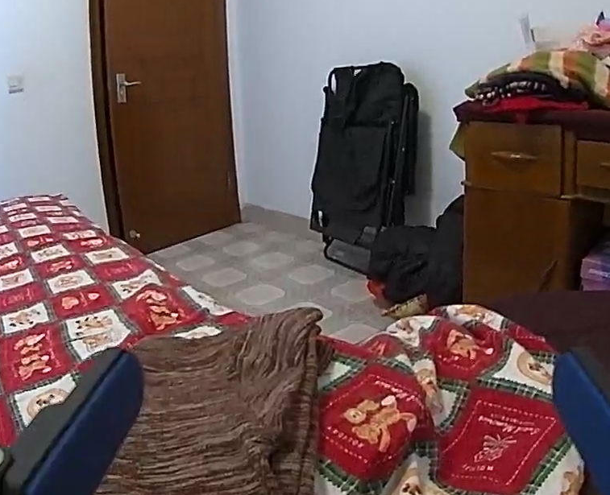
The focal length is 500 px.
* **point column 172, row 27 depth beyond point column 358, row 80 (metres):** 0.47
* **range point column 334, row 480 to point column 172, row 27 (metres):** 2.81
* **distance from point column 269, row 219 to point column 155, row 416 (metres):** 2.72
* **sensor-to-point column 309, row 270 distance (metres):** 2.41
* **depth reading for point column 269, row 219 (metres):** 3.07
